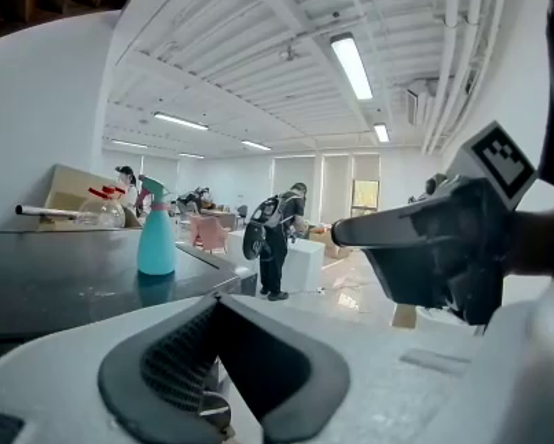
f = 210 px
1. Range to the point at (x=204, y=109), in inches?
I'd say 136.1 in.
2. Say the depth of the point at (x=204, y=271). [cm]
It's about 42.5 cm away.
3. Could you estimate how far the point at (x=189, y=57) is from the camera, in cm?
Roughly 188.4 cm from the viewpoint.
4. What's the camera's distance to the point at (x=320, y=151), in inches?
It's about 203.2 in away.
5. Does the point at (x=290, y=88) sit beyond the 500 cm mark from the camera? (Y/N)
N
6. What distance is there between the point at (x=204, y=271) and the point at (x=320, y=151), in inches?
The distance is about 206.4 in.
